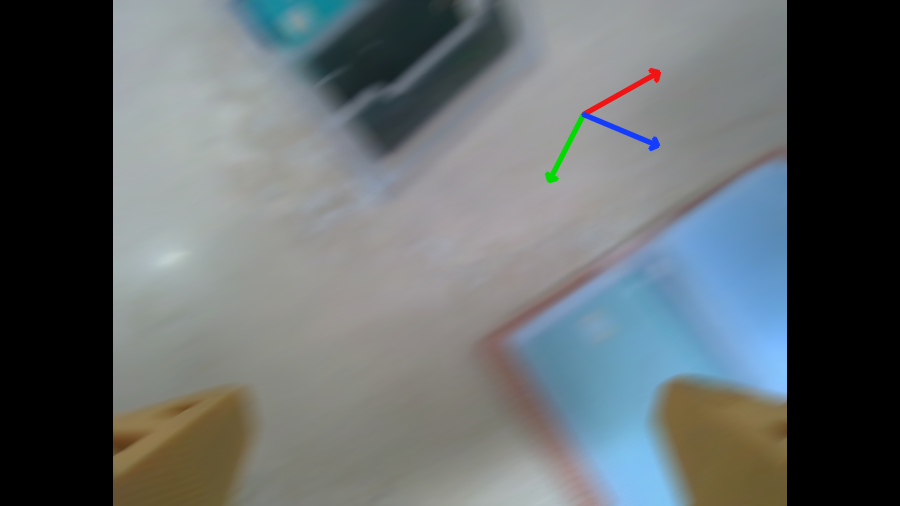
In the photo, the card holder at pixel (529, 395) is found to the right of the gripper.
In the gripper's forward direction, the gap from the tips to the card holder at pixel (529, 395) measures 55 mm.
